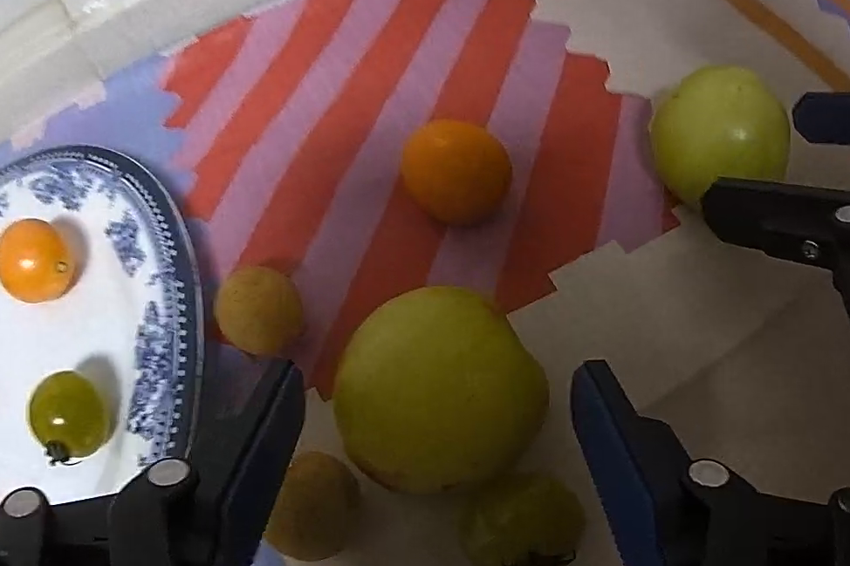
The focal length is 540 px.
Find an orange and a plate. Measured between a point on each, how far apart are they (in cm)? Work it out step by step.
Orange: pixel (457, 170), depth ≈ 15.8 cm
Plate: pixel (165, 330), depth ≈ 14.9 cm
Difference across the image ≈ 10.3 cm
Depth difference = 15.8 - 14.9 = 0.9 cm
Distance = √(difference across the image² + depth difference²) = √(10.3² + 0.9²) = 10.3 cm
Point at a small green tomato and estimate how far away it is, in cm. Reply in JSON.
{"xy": [523, 526], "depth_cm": 10.3}
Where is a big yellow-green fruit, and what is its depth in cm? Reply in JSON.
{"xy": [440, 391], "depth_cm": 10.5}
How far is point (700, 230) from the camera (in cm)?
16.6
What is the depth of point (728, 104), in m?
0.142
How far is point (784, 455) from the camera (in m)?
0.123
